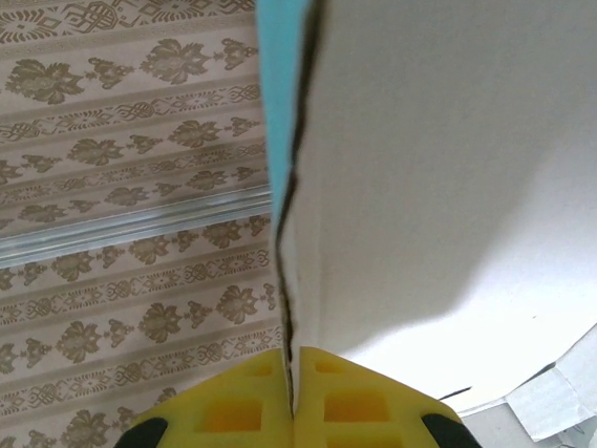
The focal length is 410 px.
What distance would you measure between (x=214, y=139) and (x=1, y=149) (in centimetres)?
26.4

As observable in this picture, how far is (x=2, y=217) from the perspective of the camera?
0.627m

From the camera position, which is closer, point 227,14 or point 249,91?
point 227,14

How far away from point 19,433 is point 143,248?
1.110ft

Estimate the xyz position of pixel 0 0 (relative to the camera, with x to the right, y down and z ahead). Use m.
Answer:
(-0.242, -0.181, 0.319)

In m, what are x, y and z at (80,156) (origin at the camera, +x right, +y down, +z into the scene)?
(-0.295, -0.091, 0.542)

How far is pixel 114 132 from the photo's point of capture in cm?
51.4

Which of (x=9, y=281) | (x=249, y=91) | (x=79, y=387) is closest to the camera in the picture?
(x=249, y=91)

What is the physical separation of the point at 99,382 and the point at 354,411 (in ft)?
2.332

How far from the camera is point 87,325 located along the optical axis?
68.7 cm

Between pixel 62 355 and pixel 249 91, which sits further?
pixel 62 355

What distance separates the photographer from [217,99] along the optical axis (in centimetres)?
50.6

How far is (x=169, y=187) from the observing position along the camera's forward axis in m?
0.684

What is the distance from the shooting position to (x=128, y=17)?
0.364 metres

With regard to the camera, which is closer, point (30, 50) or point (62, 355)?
point (30, 50)

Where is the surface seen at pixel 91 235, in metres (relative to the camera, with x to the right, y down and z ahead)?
(-0.369, 0.021, 0.719)

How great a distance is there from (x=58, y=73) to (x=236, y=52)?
0.184m

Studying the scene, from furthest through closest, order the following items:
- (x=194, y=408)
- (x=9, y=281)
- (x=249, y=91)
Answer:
1. (x=9, y=281)
2. (x=249, y=91)
3. (x=194, y=408)

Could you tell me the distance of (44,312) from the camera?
68.8cm

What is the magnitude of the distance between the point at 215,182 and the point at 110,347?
32.9cm

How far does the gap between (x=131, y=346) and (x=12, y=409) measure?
0.198m

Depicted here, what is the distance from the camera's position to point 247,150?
2.097 feet

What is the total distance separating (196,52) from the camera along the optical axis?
0.426m
